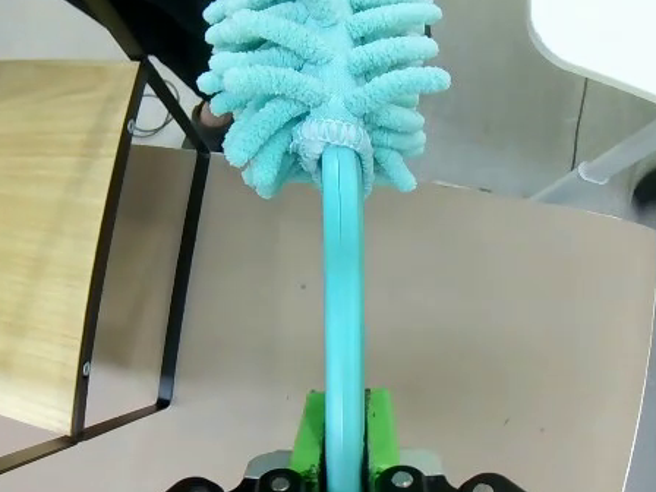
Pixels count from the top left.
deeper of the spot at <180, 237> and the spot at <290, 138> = the spot at <180, 237>
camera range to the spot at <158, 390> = 39 centimeters
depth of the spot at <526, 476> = 39 centimeters
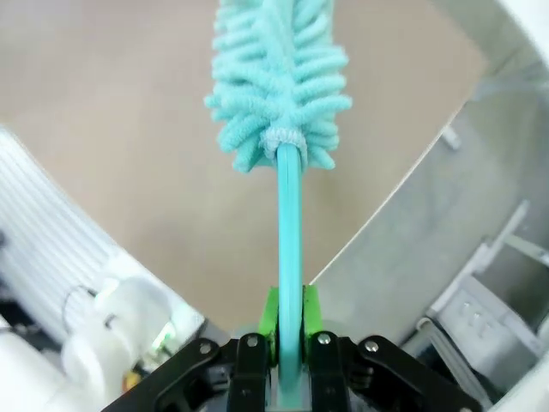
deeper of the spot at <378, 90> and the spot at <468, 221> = the spot at <468, 221>
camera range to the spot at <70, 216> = 58 centimeters
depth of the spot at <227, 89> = 13 centimeters
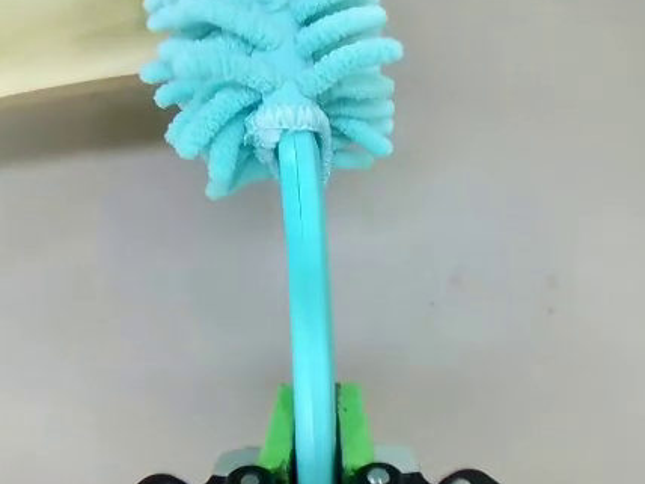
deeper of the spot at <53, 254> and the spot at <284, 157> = the spot at <53, 254>
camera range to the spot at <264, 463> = 11 centimeters
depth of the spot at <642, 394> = 39 centimeters
